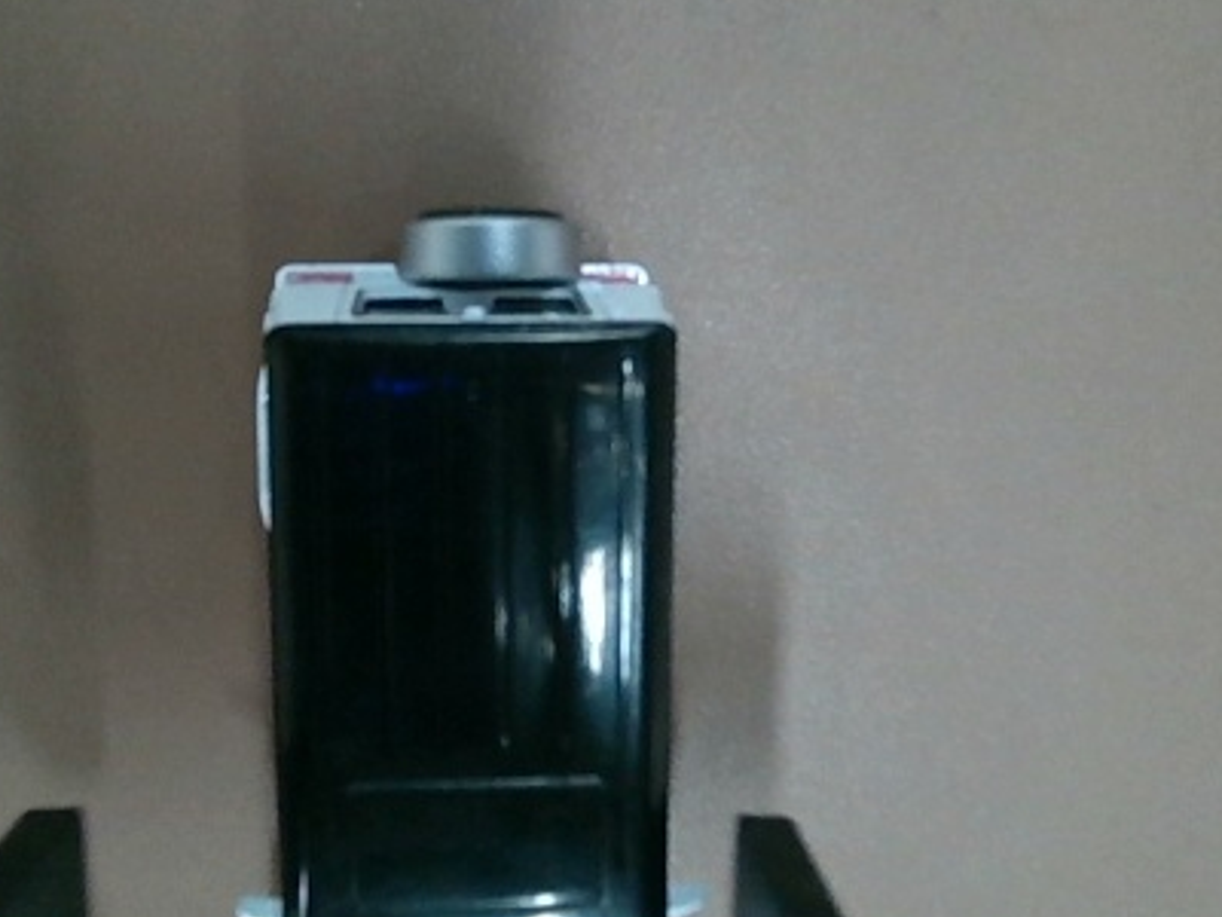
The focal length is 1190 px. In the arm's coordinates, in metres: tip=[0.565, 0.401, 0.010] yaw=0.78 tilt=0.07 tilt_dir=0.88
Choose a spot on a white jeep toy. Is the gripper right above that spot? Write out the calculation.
White jeep toy: at (468, 603)
Where the gripper would land: (421, 854)
Error right in the picture ≈ 0.005 m
Error up in the picture ≈ 0.044 m
Picture right, in the arm's axes = (cos(yaw), sin(yaw)) = (cos(0.78), sin(0.78)) = (0.711, 0.703)
Picture up, in the arm's axes = (-sin(yaw), cos(yaw)) = (-0.703, 0.711)
Move = error right × picture right + error up × picture up = 0.005 × (0.711, 0.703) + 0.044 × (-0.703, 0.711) = (-0.027, 0.035) m
Target = tip + move = (0.565, 0.401) + (-0.027, 0.035) = (0.538, 0.436) m
Length of the move = √((-0.027)² + 0.035²) = 0.044 m
Lined up (within 0.02 m)? 0.044 ≥ 0.02, so no
